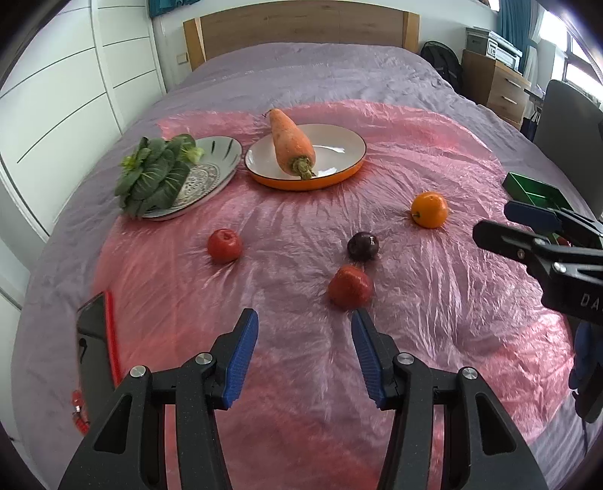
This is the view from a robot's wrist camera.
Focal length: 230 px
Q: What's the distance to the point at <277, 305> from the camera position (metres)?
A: About 0.180m.
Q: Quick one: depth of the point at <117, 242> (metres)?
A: 0.221m, roughly.
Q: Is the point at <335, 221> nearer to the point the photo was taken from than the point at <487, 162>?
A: yep
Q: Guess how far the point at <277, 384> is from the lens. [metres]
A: That's 0.141m.
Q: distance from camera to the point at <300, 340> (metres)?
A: 0.161m from the camera.
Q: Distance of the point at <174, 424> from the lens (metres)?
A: Roughly 0.119m.
